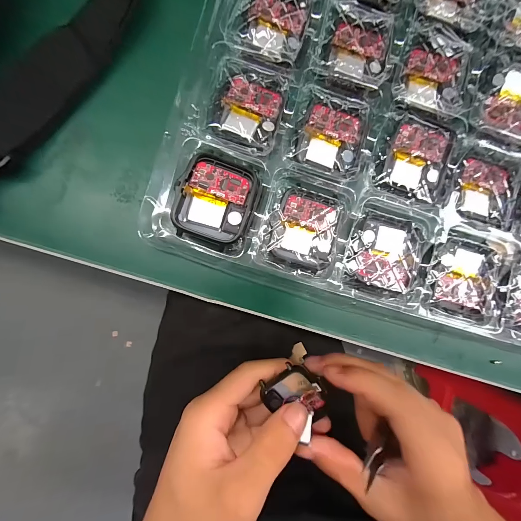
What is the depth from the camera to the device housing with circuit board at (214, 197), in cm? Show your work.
Edge pixels: (224, 163), (200, 243)
Actual span across the line of sight ≈ 4.5 cm
Span in pixels = √((224 − 200)² + (243 − 163)²) = 84 px
Focal length ≈ 270 px
Depth = focal length × actual span ÷ span in pixels = 270 × 4.5 ÷ 84 = 14.5 cm
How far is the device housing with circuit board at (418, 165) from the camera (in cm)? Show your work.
Edge pixels: (427, 122), (400, 196)
Actual span across the line of sight ≈ 4.6 cm
Span in pixels = √((427 − 400)² + (196 − 122)²) = 79 px
Depth = focal length × actual span ÷ span in pixels = 270 × 4.6 ÷ 79 = 15.7 cm
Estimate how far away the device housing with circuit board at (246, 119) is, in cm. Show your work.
Edge pixels: (254, 74), (226, 140)
Actual span across the line of sight ≈ 4.1 cm
Span in pixels = √((254 − 226)² + (140 − 74)²) = 72 px
Depth = focal length × actual span ÷ span in pixels = 270 × 4.1 ÷ 72 = 15.4 cm
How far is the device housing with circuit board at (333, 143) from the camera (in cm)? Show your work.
Edge pixels: (342, 104), (325, 172)
Actual span across the line of sight ≈ 4.1 cm
Span in pixels = √((342 − 325)² + (172 − 104)²) = 70 px
Depth = focal length × actual span ÷ span in pixels = 270 × 4.1 ÷ 70 = 15.8 cm
